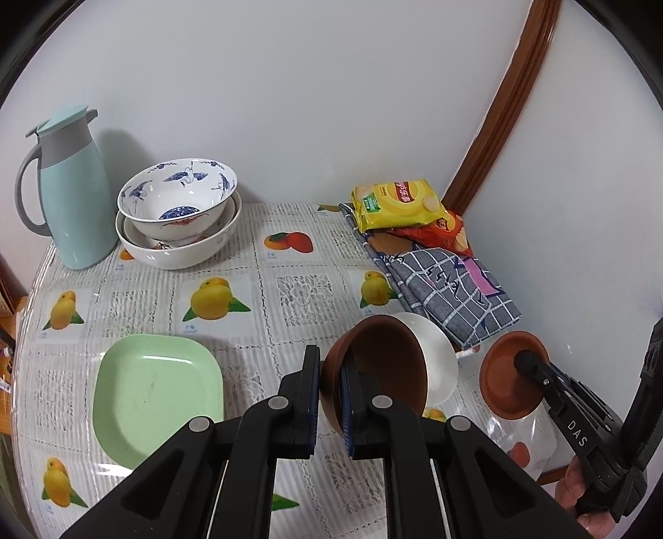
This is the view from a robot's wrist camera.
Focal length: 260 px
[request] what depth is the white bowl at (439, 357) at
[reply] 29.9 cm
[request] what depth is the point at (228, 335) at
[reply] 28.3 cm
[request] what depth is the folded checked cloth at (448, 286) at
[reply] 41.0 cm
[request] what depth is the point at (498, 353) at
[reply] 16.6 cm
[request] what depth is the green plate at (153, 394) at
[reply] 20.1 cm
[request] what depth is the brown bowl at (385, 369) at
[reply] 13.6 cm
